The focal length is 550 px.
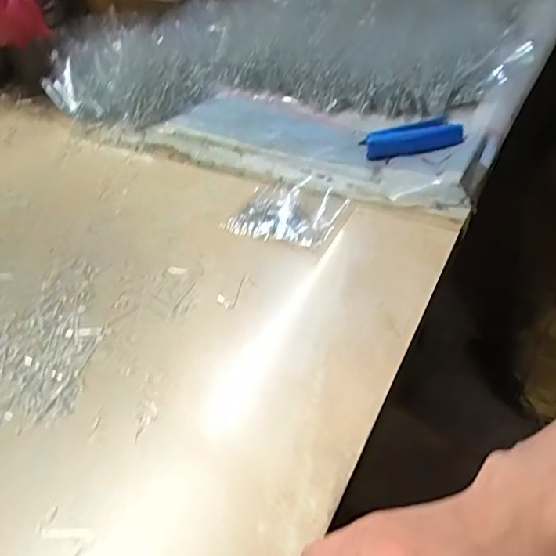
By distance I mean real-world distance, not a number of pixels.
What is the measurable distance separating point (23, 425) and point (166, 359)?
0.336ft

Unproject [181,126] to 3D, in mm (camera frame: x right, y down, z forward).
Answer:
(-113, -177, 637)

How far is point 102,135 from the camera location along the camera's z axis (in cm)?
62.9

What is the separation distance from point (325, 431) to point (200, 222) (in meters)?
0.246

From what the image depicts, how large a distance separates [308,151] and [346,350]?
28.3cm

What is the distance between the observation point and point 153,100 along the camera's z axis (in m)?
0.642

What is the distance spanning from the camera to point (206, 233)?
0.499 metres

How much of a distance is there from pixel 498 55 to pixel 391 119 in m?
0.169

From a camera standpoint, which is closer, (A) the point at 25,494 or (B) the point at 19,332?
(A) the point at 25,494

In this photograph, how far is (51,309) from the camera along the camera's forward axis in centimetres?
43.9

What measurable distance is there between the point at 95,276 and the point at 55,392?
11.7cm

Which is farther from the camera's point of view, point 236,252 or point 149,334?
point 236,252

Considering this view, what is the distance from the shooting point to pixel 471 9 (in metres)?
0.694

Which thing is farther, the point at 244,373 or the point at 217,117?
the point at 217,117

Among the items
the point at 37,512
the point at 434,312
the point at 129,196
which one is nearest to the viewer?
the point at 37,512

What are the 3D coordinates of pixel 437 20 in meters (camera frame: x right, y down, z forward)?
(0.209, -0.338, 0.717)

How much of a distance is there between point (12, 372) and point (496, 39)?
0.695 metres

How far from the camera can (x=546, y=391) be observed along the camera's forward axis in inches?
41.41

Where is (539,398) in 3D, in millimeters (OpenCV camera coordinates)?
(511, 235, 1065)

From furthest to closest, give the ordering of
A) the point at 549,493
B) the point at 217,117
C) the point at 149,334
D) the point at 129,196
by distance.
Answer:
the point at 217,117 → the point at 129,196 → the point at 149,334 → the point at 549,493

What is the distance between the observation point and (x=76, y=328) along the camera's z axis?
16.65 inches

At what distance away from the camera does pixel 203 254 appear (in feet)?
1.563

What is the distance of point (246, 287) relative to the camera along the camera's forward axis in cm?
44.4
